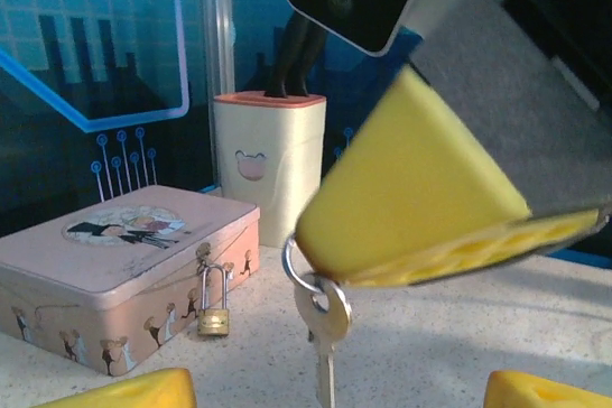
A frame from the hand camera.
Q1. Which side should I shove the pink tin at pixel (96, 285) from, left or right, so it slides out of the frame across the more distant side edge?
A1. left

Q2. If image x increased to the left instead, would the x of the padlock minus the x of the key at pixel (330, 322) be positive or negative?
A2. positive

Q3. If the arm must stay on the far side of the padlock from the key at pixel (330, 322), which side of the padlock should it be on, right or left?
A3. left

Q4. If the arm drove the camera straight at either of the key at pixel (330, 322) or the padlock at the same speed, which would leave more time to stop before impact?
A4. the padlock

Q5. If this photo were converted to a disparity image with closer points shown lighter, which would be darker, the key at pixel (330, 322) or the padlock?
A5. the padlock

